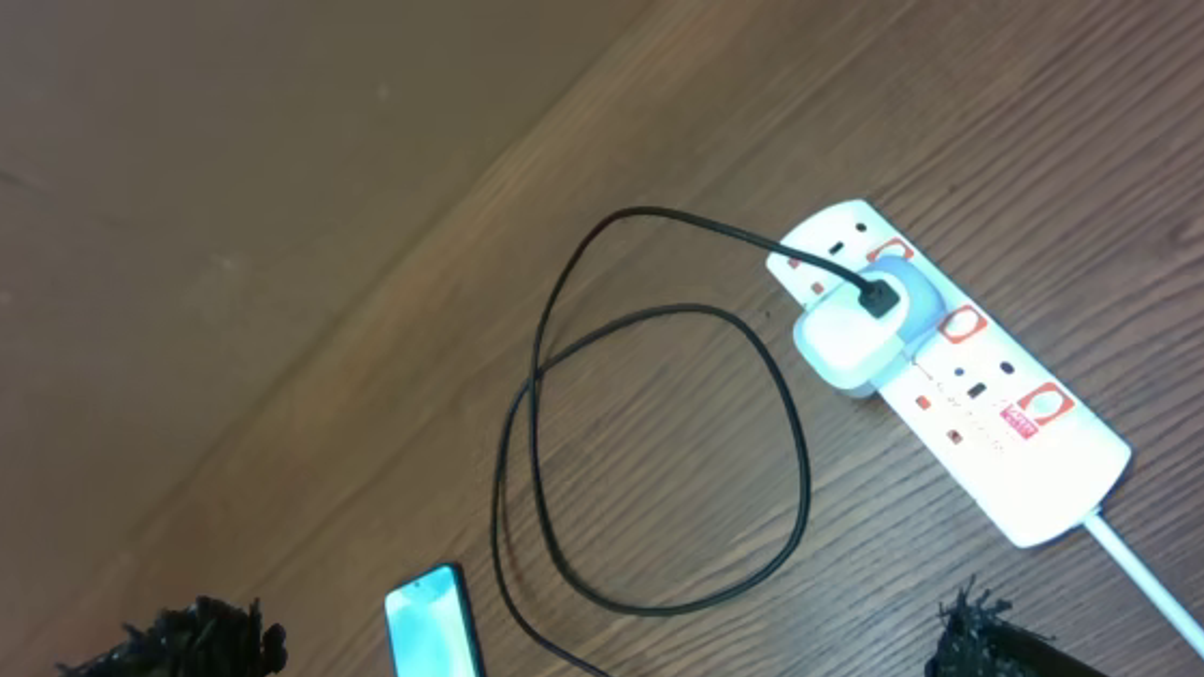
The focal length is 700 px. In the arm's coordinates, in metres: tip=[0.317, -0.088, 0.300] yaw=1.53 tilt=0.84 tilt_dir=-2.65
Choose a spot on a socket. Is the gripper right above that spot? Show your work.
Socket: pixel (996, 409)
Where the gripper would land: (906, 594)
Gap right in the picture: about 0.052 m
Gap up in the picture: about 0.087 m
Picture right, in the arm's axes = (cos(yaw), sin(yaw)) = (cos(1.53), sin(1.53)) = (0.041, 0.999)
Picture up, in the arm's axes = (-sin(yaw), cos(yaw)) = (-0.999, 0.041)
Move = gap right * picture right + gap up * picture up = 0.052 * (0.041, 0.999) + 0.087 * (-0.999, 0.041) = (-0.085, 0.056) m
Target = tip + move = (0.317, -0.088) + (-0.085, 0.056) = (0.232, -0.032) m
Length of the move = sqrt((-0.085)^2 + 0.056^2) = 0.102 m
Lined up (within 0.02 m)? 0.102 >= 0.02, so no
